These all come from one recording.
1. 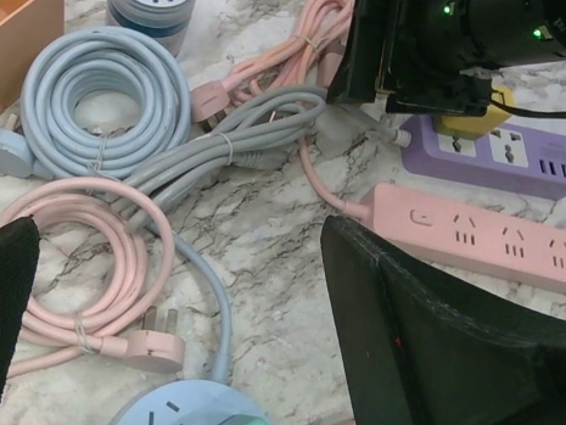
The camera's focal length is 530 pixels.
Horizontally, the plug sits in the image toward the left.
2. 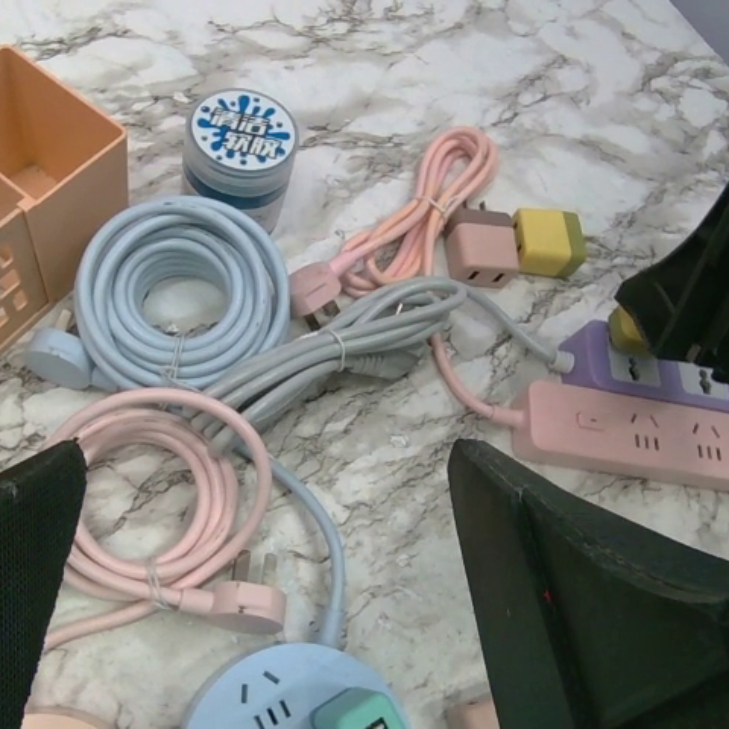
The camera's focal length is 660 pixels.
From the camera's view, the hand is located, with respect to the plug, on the left.
